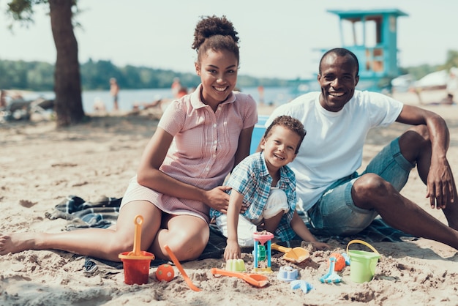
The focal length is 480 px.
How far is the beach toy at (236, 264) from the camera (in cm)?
258.2
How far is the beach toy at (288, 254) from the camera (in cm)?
278.1
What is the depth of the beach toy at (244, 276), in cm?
245.1
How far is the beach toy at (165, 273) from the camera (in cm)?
246.5
